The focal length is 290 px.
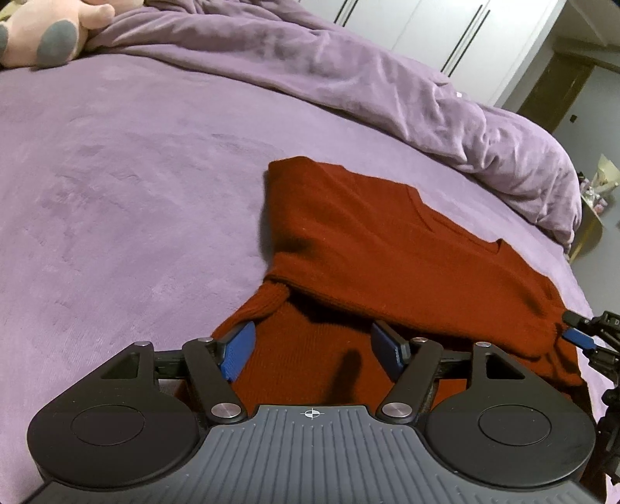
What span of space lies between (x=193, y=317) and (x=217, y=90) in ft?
1.274

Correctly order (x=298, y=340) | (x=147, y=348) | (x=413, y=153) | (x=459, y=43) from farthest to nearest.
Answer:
(x=459, y=43) > (x=413, y=153) > (x=298, y=340) > (x=147, y=348)

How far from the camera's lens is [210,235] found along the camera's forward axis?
0.204 m

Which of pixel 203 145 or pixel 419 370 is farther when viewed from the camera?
pixel 203 145

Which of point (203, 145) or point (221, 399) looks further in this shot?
point (203, 145)

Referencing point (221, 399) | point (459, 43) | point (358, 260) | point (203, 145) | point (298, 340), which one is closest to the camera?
point (221, 399)

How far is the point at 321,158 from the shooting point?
34.8 cm

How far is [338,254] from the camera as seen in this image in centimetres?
19.4

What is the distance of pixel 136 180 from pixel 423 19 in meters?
2.100

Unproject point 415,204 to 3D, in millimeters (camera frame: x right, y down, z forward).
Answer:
(130, -65, 338)

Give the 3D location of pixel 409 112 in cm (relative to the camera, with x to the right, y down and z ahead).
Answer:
(20.4, -29.9, 52.3)

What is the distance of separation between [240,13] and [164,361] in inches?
30.73

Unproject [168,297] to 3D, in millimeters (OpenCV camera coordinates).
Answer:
(-86, 25, 159)

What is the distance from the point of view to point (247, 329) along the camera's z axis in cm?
12.2

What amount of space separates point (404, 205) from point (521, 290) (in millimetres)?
176

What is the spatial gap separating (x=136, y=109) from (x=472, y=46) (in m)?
2.139

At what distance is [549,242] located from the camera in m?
0.570

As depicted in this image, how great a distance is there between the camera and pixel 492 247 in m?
0.363

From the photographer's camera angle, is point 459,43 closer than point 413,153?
No

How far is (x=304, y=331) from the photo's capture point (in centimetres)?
16.3

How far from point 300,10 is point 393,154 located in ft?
1.801

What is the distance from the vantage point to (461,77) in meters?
1.559

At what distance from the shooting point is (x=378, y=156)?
16.77 inches
